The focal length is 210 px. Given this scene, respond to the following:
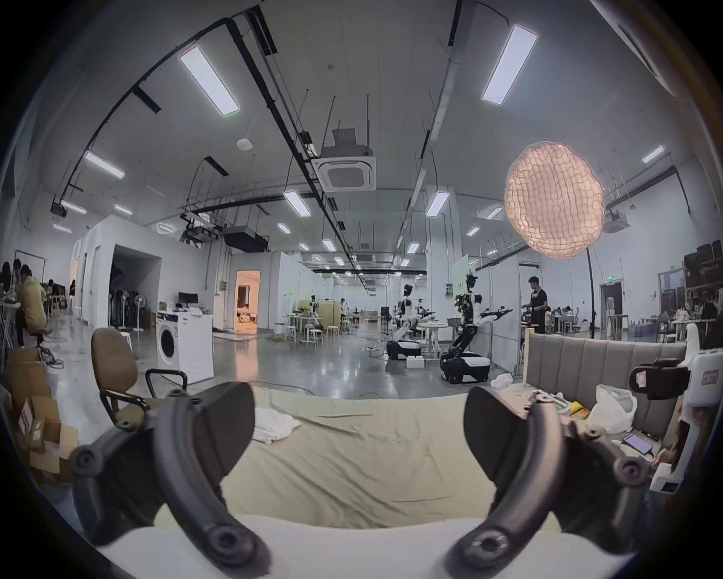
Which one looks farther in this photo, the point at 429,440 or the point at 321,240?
the point at 321,240

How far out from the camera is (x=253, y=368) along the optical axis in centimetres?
307.5

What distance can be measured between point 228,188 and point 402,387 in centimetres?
796.6

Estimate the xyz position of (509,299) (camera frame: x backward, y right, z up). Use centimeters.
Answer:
(-273.9, 222.7, -14.5)

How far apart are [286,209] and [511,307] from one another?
7415 millimetres

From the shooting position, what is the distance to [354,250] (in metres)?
8.549

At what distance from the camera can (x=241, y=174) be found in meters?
5.450

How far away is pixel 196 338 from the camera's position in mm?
2015

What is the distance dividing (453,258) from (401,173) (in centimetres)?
306.0

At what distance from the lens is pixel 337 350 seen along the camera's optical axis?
5.065 metres

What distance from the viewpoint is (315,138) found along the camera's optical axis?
14.513 feet

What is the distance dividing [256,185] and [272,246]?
2.393m

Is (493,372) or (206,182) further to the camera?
(206,182)

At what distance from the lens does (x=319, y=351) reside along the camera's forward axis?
4.854 m

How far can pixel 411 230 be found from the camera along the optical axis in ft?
24.937

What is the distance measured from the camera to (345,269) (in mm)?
7943

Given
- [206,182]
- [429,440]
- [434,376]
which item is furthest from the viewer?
[206,182]

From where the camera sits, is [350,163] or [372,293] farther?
[372,293]

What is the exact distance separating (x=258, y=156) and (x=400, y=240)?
18.781 feet

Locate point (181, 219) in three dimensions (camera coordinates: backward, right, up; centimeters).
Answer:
(-525.0, -610.7, 237.6)

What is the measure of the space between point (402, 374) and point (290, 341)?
3828 mm

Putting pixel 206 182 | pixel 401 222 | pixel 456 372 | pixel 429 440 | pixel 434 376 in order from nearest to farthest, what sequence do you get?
pixel 429 440
pixel 456 372
pixel 434 376
pixel 206 182
pixel 401 222

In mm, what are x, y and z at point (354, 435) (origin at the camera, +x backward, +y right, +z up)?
(-740, -31, -589)
